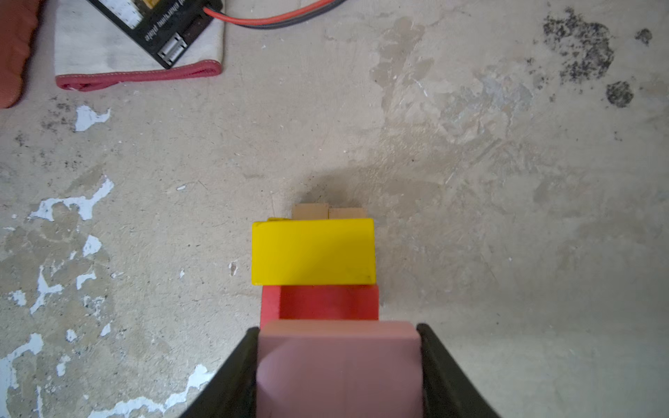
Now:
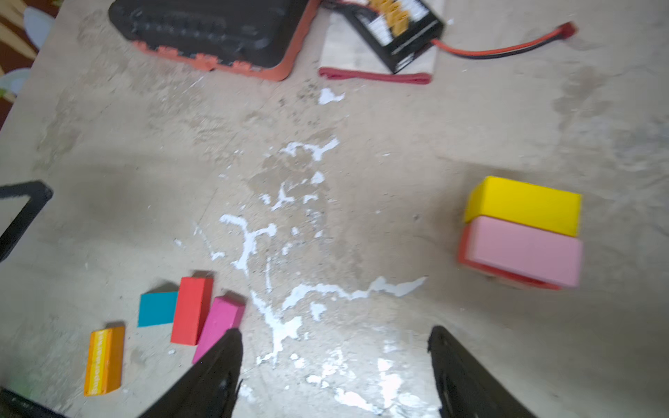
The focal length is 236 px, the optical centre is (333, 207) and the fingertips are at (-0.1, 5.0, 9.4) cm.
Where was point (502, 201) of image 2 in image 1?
[277, 260]
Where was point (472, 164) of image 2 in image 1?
[290, 175]
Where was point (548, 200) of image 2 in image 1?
[336, 240]
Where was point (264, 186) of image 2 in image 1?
[13, 278]
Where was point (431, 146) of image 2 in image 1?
[237, 162]
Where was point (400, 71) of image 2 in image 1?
[176, 63]
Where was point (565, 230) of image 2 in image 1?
[361, 280]
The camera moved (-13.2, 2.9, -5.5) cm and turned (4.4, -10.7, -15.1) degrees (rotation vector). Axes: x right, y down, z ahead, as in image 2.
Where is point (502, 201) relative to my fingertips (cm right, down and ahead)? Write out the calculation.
Same point in image 1: (277, 260)
Lens distortion: small
Corrected for the turn = (277, 260) rotated by (-4.4, 10.7, 15.1) degrees = (307, 267)
Parallax in x = 307 - 502 = -195 px
Pixels from centre = 307 - 333 = -26 px
Depth = (focal length * move right - pixels from centre * move ahead) / parallax = (236 * (-13.2) - (-26) * (-5.5)) / (-195) = (-3115.2 - 143) / (-195) = -3258.2 / (-195) = 16.7 cm
Right of the camera = (x - centre x) * depth / focal length = (502 - 333) * 16.7 / 236 = 12.0 cm
Down from the camera = (y - centre y) * depth / focal length = (201 - 207) * 16.7 / 236 = -0.4 cm
From the fingertips = (right, down, depth) - fingertips = (12.0, -0.4, 16.7) - (-0.1, 5.0, 9.4) = (12.1, -5.4, 7.3) cm
Between the fingers? no
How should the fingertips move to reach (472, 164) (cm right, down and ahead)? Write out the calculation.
Same point in image 1: (290, 175)
Lens distortion: small
Corrected for the turn = (290, 175) rotated by (-4.4, 10.7, 15.1) degrees = (341, 189)
Parallax in x = 341 - 472 = -131 px
Pixels from centre = 341 - 333 = 8 px
Depth = (focal length * move right - pixels from centre * move ahead) / parallax = (236 * (-13.2) - 8 * (-5.5)) / (-131) = (-3115.2 - (-44)) / (-131) = -3071.2 / (-131) = 23.4 cm
Right of the camera ≈ 13.7 cm
Down from the camera ≈ -4.1 cm
From the fingertips = (right, down, depth) - fingertips = (13.7, -4.1, 23.4) - (-0.1, 5.0, 9.4) = (13.8, -9.1, 14.0) cm
Between the fingers? no
